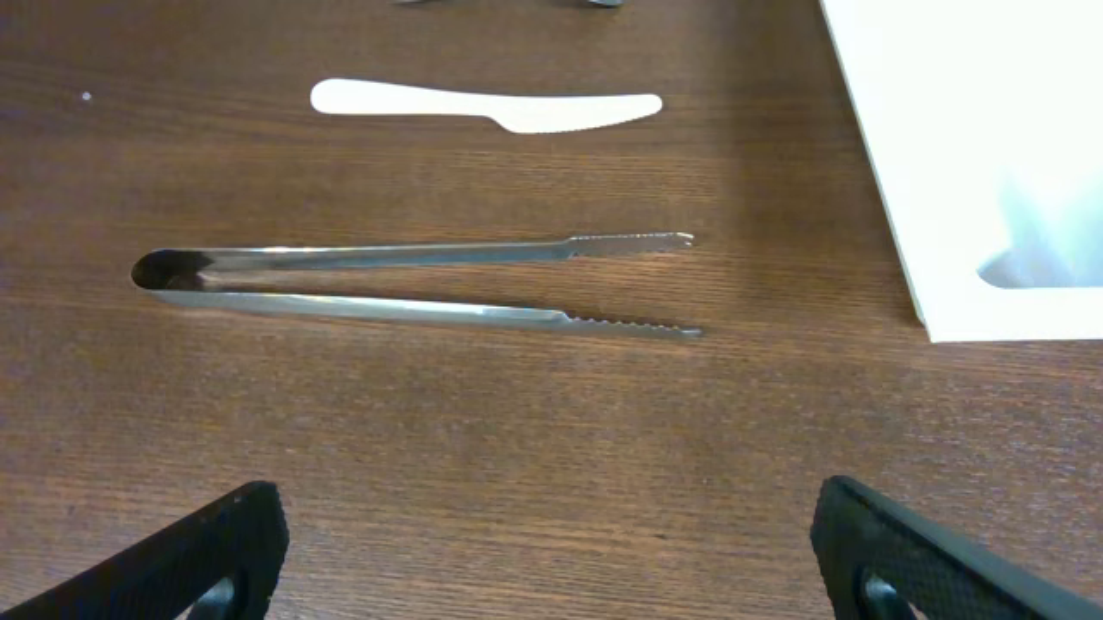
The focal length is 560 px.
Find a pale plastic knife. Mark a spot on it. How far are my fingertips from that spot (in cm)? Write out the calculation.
Where the fingertips would meet: pixel (548, 509), depth ~ 9.5 cm
Pale plastic knife: pixel (529, 114), depth ~ 26.7 cm
Forward = object depth - fingertip depth = 26.7 - 9.5 = 17.2 cm
Right of the fingertips ~ -1.1 cm
Down from the fingertips ~ -12.8 cm
Distance = sqrt(forward**2 + right**2 + down**2) = sqrt(17.2**2 + (-1.1)**2 + (-12.8)**2) = 21.5 cm
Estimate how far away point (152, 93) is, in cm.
30.4
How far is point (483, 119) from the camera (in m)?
0.269
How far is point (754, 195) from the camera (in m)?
0.234
